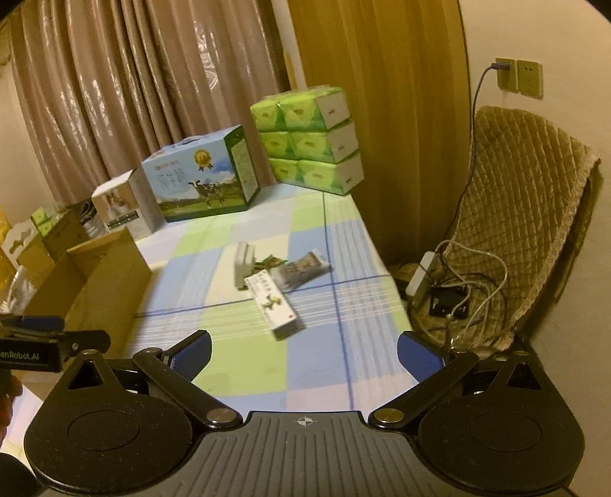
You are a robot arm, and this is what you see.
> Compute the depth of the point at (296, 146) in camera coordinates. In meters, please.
approximately 0.666 m
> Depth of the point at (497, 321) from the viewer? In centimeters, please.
approximately 64.8 cm
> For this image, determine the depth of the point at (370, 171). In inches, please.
approximately 31.5 in
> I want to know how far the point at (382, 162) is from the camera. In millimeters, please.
approximately 784 mm
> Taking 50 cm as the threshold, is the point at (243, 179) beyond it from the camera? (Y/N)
Y
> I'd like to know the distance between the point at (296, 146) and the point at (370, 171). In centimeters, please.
approximately 25.4 cm
